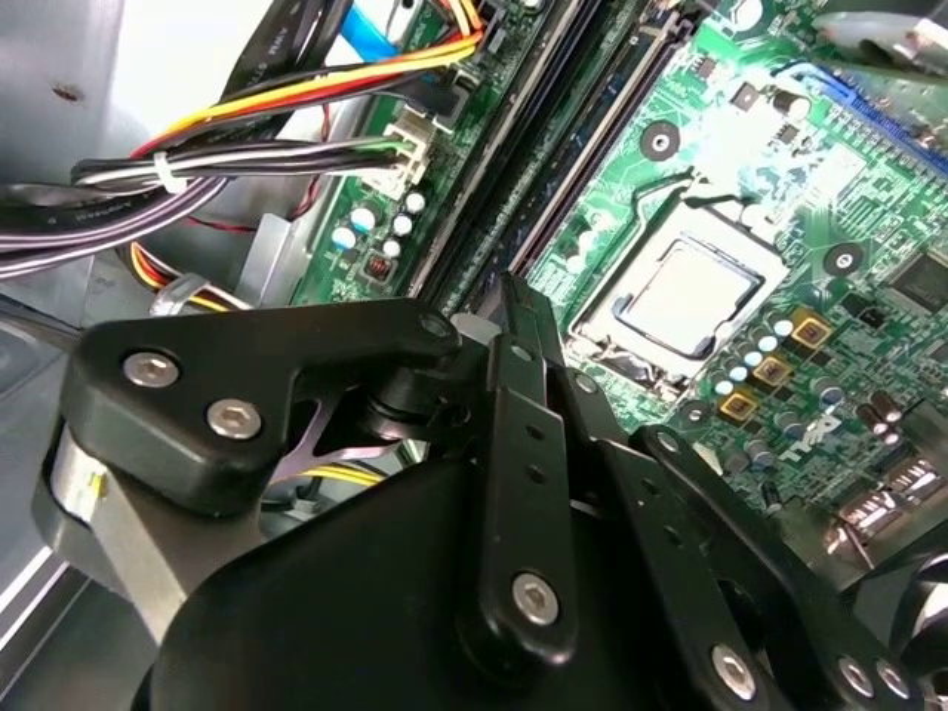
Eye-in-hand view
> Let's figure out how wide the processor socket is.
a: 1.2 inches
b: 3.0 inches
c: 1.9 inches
c: 1.9 inches
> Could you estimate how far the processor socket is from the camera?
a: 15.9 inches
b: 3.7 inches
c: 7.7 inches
c: 7.7 inches
